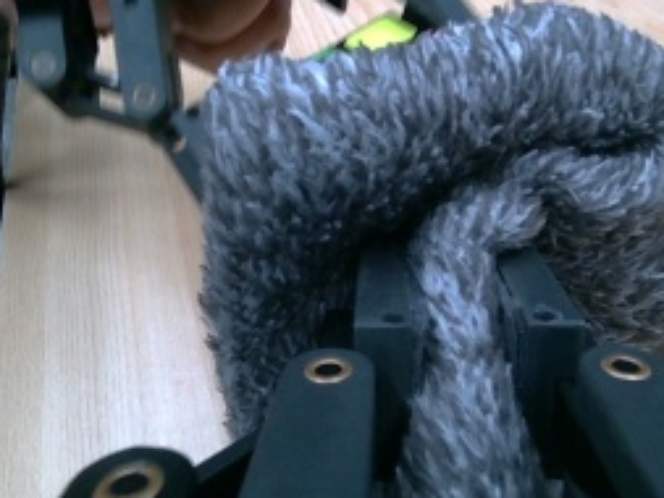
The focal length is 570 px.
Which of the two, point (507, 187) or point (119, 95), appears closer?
point (507, 187)

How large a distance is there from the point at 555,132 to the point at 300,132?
0.037 meters

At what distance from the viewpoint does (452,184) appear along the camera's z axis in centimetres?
8.3

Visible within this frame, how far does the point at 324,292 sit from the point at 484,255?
0.024m

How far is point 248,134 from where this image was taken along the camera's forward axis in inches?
2.94

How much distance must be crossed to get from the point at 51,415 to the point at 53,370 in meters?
0.020

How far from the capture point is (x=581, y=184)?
0.081 m

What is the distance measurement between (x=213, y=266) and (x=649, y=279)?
71 mm

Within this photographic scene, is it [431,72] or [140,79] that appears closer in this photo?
[431,72]

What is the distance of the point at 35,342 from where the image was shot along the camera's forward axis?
9.94 inches

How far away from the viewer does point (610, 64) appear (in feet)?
0.253

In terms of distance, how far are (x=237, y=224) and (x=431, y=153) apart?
28 millimetres

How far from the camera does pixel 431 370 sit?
74mm

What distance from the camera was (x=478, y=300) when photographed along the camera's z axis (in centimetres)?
7.7

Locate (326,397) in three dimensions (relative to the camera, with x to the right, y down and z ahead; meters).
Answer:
(0.000, 0.016, 0.064)

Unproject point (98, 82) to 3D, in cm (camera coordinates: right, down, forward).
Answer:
(-5.3, -3.8, 13.5)

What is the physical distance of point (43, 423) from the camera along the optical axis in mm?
227

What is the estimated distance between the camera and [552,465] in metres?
0.071

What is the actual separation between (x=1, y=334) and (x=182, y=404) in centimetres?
9.2

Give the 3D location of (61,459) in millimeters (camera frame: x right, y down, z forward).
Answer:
(-95, 75, 216)
